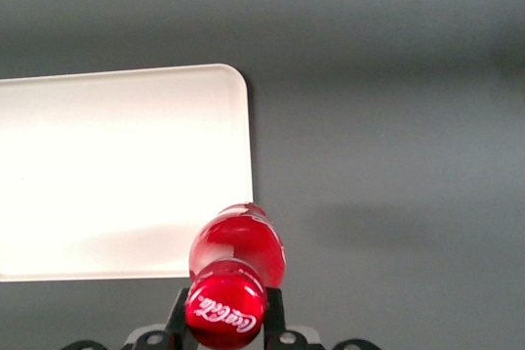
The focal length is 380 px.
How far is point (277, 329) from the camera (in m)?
0.115
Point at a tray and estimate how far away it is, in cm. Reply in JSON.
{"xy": [109, 170], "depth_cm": 48.8}
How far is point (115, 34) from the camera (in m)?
0.470
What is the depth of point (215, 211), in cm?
48.4
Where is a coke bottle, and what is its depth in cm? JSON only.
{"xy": [235, 246], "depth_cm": 17.2}
